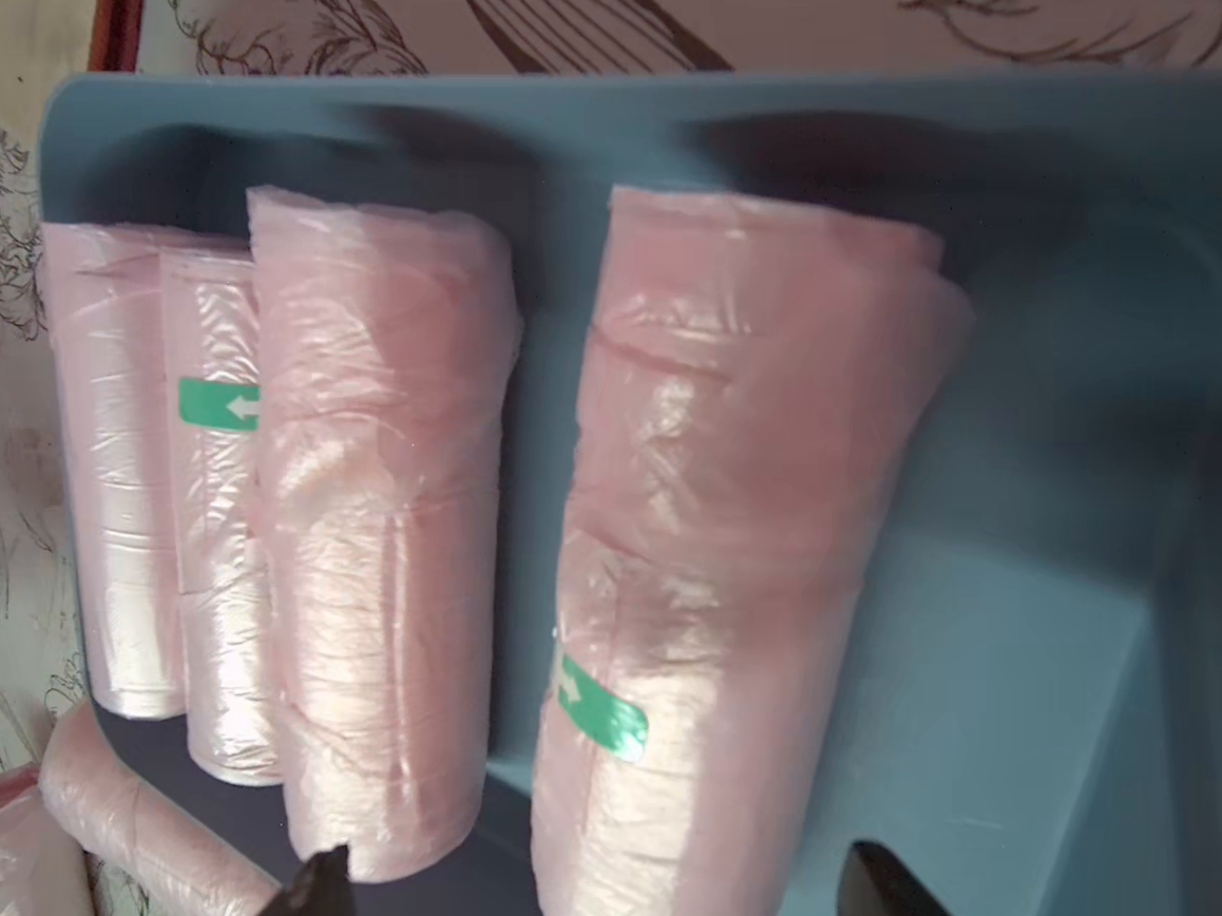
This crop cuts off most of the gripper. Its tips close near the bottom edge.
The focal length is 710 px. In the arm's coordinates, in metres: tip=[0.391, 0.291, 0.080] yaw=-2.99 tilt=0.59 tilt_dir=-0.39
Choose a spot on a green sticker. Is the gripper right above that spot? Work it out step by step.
Green sticker: pixel (610, 719)
Where the gripper would land: (674, 805)
Gap right in the picture ≈ -0.010 m
Gap up in the picture ≈ 0.012 m
Picture right, in the arm's axes = (cos(yaw), sin(yaw)) = (cos(-2.99), sin(-2.99)) = (-0.989, -0.151)
Picture up, in the arm's axes = (-sin(yaw), cos(yaw)) = (0.151, -0.989)
Move = gap right × picture right + gap up × picture up = -0.010 × (-0.989, -0.151) + 0.012 × (0.151, -0.989) = (0.012, -0.010) m
Goal = tip + move = (0.391, 0.291) + (0.012, -0.010) = (0.403, 0.281) m
Length of the move = √(0.012² + (-0.010)²) = 0.016 m
Lined up (within 0.02 m)? 0.016 < 0.02, so yes
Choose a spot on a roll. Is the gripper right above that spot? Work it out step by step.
Roll: pixel (393, 327)
Where the gripper would land: (674, 805)
Gap right in the picture ≈ -0.057 m
Gap up in the picture ≈ 0.070 m
Picture right, in the arm's axes = (cos(yaw), sin(yaw)) = (cos(-2.99), sin(-2.99)) = (-0.989, -0.151)
Picture up, in the arm's axes = (-sin(yaw), cos(yaw)) = (0.151, -0.989)
Move = gap right × picture right + gap up × picture up = -0.057 × (-0.989, -0.151) + 0.070 × (0.151, -0.989) = (0.067, -0.061) m
Goal = tip + move = (0.391, 0.291) + (0.067, -0.061) = (0.458, 0.230) m
Length of the move = √(0.067² + (-0.061)²) = 0.091 m
Lined up (within 0.02 m)? 0.091 ≥ 0.02, so no
